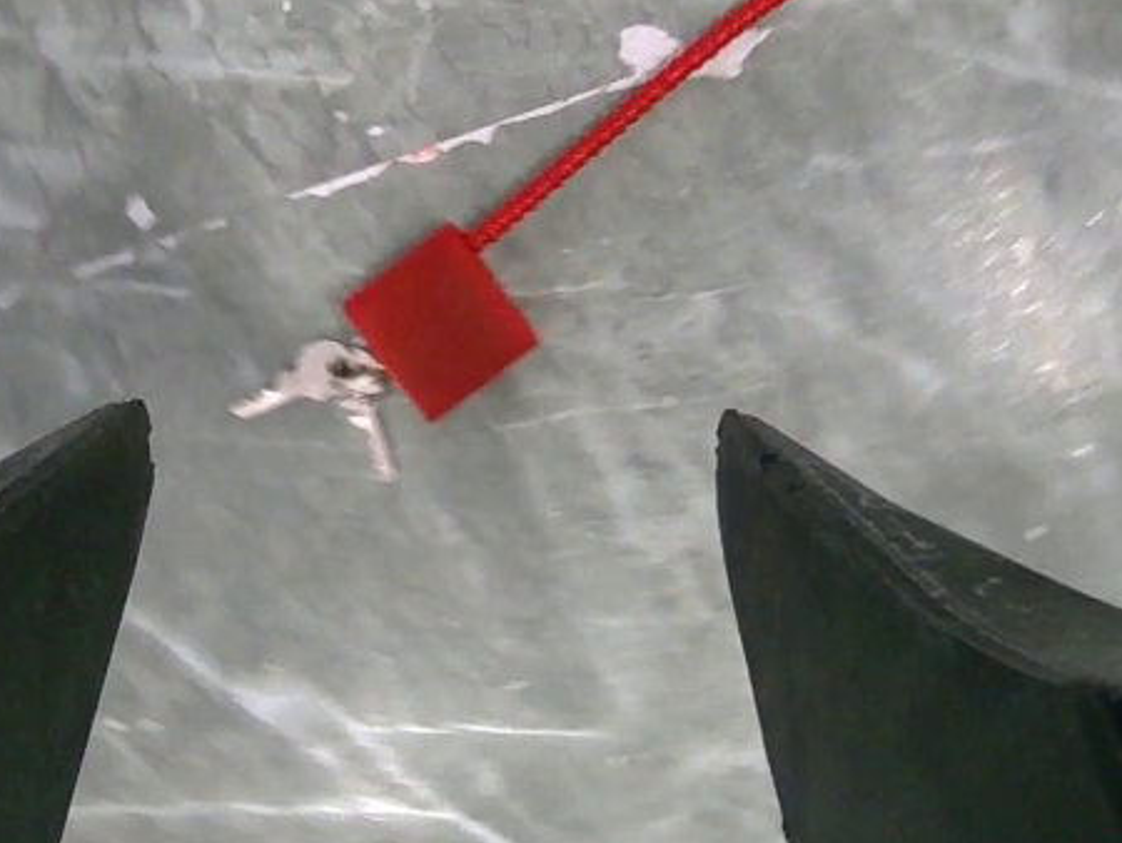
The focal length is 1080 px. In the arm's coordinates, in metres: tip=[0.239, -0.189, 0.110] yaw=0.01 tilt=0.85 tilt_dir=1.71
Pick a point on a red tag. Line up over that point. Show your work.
Red tag: at (442, 325)
Where the gripper would land: (517, 335)
Error right in the image: about -0.017 m
Error up in the image: about 0.002 m
Image right, in the arm's axes = (cos(yaw), sin(yaw)) = (cos(0.01), sin(0.01)) = (1.000, 0.010)
Image up, in the arm's axes = (-sin(yaw), cos(yaw)) = (-0.010, 1.000)
Move = error right * image right + error up * image up = -0.017 * (1.000, 0.010) + 0.002 * (-0.010, 1.000) = (-0.017, 0.002) m
Target = tip + move = (0.239, -0.189) + (-0.017, 0.002) = (0.222, -0.187) m
Length of the move = sqrt((-0.017)^2 + 0.002^2) = 0.017 m
Already lined up (within 0.02 m)? 0.017 < 0.02, so yes
